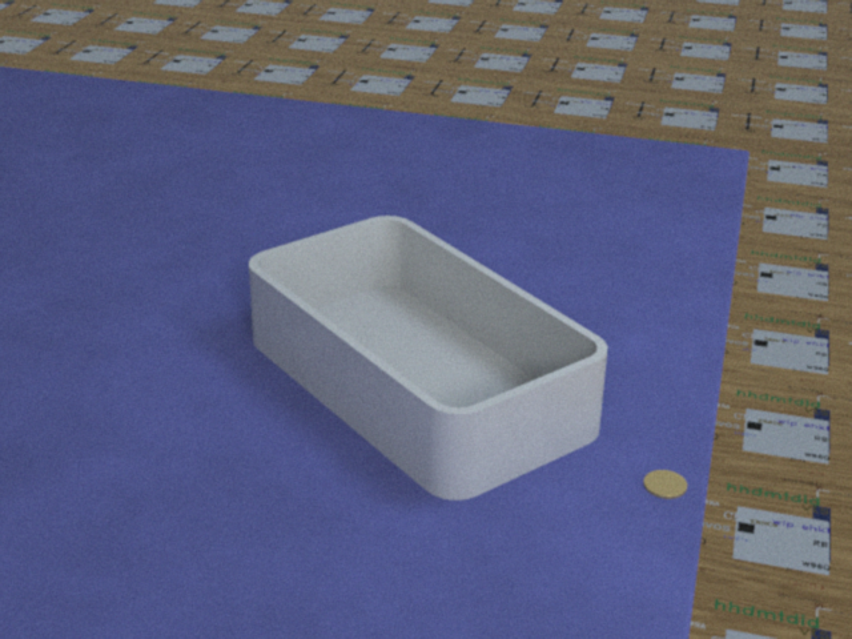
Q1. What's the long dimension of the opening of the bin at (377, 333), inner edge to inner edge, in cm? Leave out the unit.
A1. 18

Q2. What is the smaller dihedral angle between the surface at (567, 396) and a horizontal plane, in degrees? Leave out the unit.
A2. 90

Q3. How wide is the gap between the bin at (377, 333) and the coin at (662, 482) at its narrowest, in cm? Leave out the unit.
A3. 4

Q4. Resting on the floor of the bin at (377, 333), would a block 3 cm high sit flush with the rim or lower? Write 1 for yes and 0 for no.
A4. 1

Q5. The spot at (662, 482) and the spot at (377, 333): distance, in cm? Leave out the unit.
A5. 19

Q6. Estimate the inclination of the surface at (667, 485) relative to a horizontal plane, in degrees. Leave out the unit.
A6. 0

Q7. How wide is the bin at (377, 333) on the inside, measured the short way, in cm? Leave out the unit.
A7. 9

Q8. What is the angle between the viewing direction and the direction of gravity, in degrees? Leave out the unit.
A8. 60

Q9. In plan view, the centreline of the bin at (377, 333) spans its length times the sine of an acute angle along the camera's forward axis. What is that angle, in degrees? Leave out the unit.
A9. 53

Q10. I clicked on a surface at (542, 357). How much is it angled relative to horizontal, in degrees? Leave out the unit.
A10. 90

